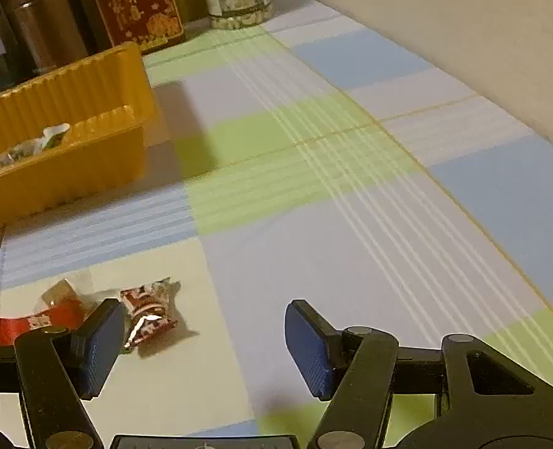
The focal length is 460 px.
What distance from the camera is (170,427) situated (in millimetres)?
218

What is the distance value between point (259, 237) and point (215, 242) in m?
0.031

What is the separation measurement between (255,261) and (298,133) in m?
0.152

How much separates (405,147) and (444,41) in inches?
6.54

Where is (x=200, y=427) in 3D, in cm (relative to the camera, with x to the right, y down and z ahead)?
(-3.5, 10.3, 21.6)

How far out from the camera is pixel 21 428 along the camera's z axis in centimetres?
21.7

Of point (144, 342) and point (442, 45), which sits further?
point (442, 45)

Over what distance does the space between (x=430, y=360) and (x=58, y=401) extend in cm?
7.1

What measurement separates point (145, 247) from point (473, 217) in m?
0.231

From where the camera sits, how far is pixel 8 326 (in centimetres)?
23.6

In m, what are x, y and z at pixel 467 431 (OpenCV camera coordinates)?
(0.030, 0.031, 0.061)

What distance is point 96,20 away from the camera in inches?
24.33

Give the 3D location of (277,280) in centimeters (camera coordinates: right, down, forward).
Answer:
(0.1, 3.4, 28.6)

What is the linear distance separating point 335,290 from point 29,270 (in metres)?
0.230

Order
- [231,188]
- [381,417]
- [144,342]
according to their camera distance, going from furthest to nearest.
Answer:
[231,188] > [144,342] > [381,417]

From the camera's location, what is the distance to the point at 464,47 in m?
0.414

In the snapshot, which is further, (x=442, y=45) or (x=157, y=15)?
(x=157, y=15)

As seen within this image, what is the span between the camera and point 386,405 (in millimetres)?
73

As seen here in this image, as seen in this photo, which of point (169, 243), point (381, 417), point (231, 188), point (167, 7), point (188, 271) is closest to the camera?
point (381, 417)

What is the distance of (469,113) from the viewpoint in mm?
390

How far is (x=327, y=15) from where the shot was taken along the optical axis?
2.065 ft

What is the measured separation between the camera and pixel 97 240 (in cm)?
33.8

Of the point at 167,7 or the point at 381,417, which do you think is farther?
the point at 167,7
